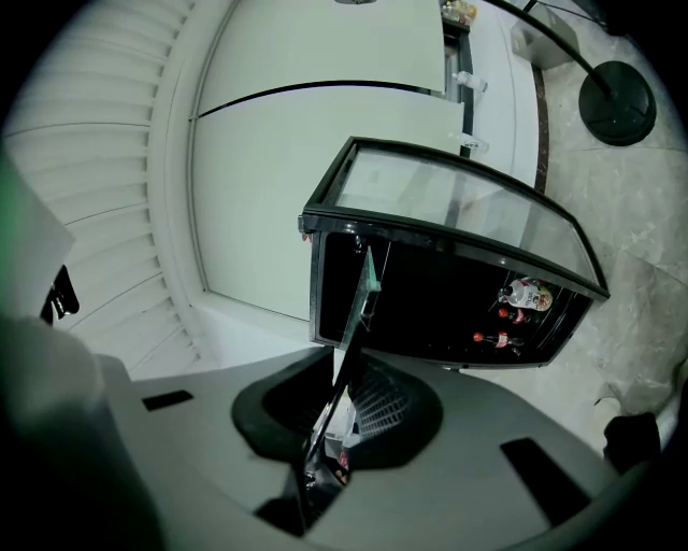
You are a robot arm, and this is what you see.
camera-to-point at (241, 323) minus camera-to-point at (257, 192)?

29.0 cm.

Checking: how far is the point at (385, 195) from my camera right now?

33.8 cm.

Does the point at (231, 302) appear closer to the camera than the point at (390, 175) in this picture?

No.

Kindly provide the distance between the point at (475, 367) and the point at (385, 195).

60.1 cm.

